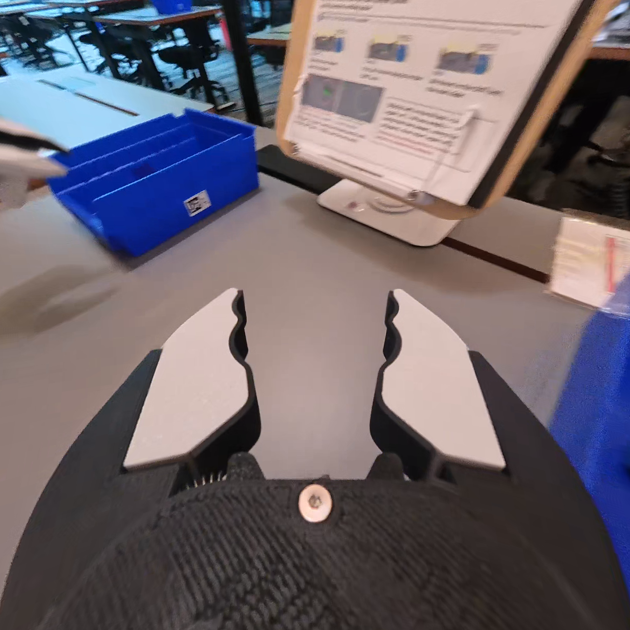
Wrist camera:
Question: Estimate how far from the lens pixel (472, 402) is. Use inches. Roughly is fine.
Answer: 3

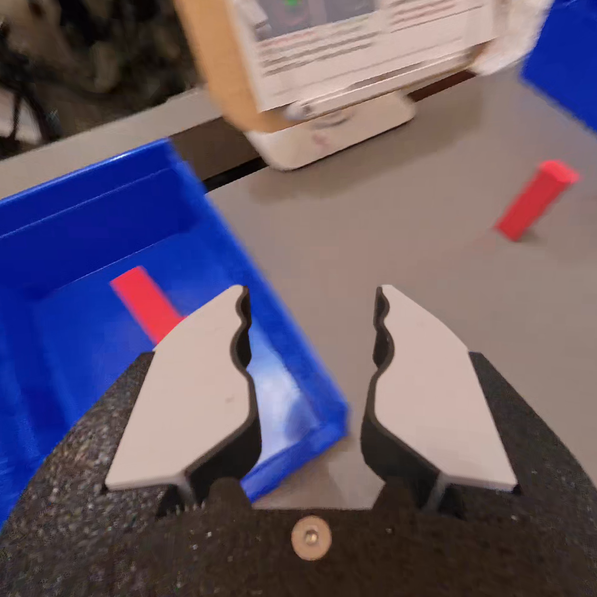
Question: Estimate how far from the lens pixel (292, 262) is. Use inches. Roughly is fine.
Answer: 14

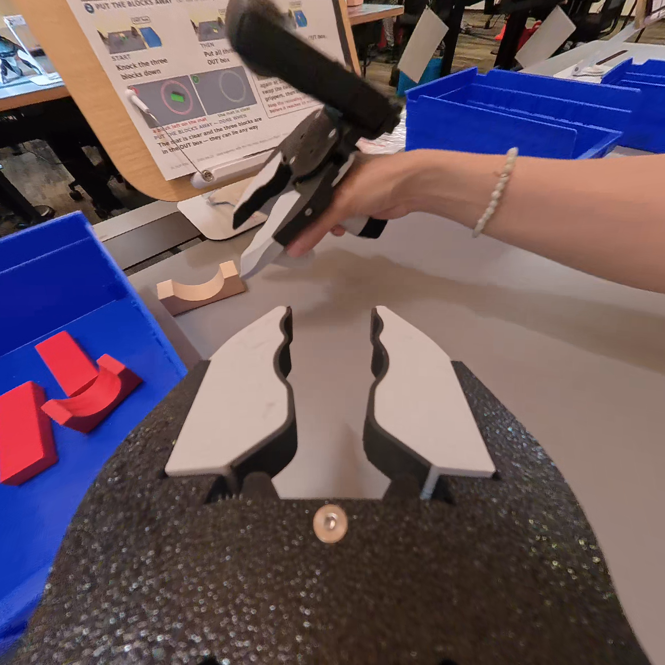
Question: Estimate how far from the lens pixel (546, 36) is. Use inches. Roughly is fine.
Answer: 113

